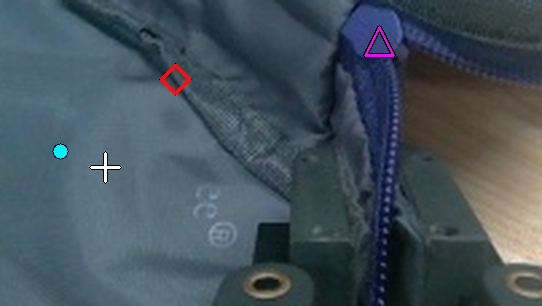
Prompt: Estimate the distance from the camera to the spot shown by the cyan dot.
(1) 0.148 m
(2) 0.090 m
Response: 1

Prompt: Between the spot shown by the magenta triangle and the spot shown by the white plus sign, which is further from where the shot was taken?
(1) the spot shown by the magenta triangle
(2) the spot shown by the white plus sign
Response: 2

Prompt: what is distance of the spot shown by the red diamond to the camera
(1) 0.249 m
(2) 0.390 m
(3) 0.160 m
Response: 3

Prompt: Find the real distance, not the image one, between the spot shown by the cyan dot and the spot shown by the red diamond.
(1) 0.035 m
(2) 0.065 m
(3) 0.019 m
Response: 1

